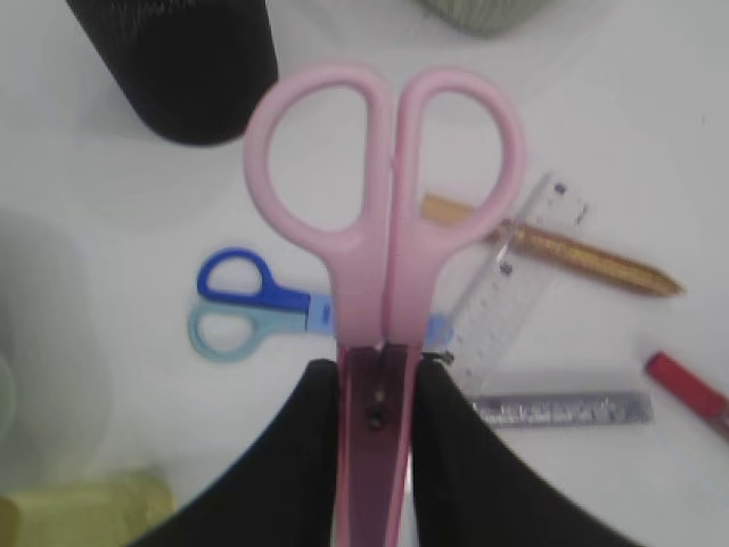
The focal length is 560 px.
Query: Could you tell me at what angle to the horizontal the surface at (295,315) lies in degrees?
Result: 12
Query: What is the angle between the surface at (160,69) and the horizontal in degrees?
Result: 88
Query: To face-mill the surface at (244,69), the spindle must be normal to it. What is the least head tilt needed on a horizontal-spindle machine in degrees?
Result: 1
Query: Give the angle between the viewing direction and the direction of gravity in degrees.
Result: 15
